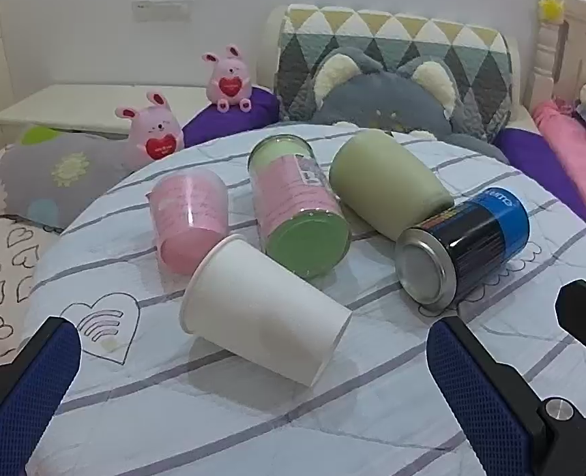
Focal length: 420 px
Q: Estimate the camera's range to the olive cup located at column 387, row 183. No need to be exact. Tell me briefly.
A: The olive cup located at column 387, row 183 sits about 14 inches away.
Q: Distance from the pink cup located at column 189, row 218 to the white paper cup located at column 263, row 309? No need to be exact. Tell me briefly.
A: The distance is about 4 inches.
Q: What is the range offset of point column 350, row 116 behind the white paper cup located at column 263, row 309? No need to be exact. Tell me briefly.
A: 29 inches more distance.
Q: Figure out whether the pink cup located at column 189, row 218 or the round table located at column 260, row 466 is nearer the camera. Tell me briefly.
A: The round table is closer to the camera.
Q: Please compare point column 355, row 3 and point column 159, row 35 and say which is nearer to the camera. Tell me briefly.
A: Point column 355, row 3 is in front.
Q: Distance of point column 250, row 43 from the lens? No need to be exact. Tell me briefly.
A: 51 inches, roughly.
